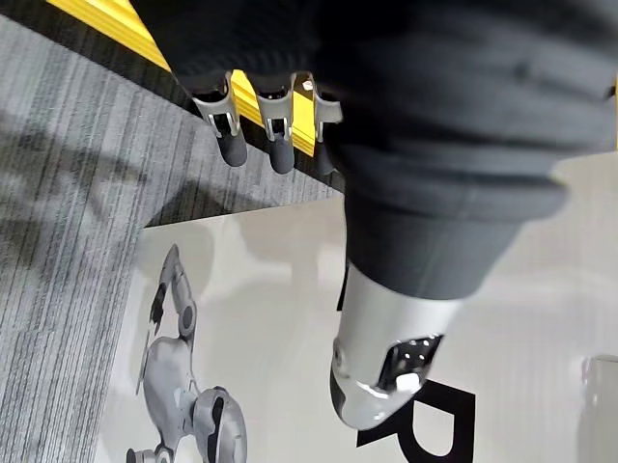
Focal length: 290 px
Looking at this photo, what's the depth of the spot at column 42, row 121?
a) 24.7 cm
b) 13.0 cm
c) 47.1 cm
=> c
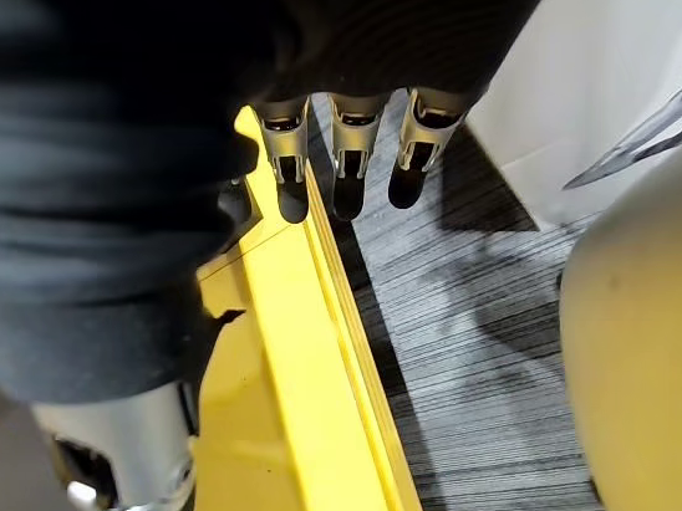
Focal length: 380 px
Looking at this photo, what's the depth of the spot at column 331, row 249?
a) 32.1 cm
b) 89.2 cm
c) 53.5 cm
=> c
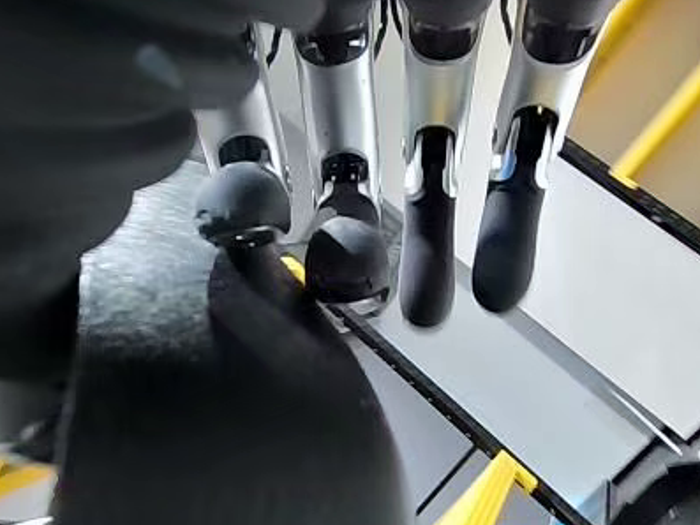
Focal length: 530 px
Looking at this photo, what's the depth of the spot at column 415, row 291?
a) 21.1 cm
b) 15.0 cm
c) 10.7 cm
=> b
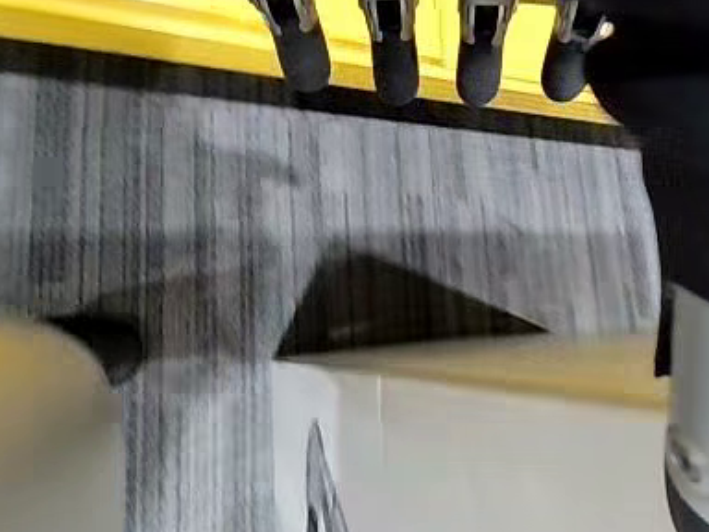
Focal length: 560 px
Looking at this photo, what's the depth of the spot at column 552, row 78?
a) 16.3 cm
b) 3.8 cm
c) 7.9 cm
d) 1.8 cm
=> a
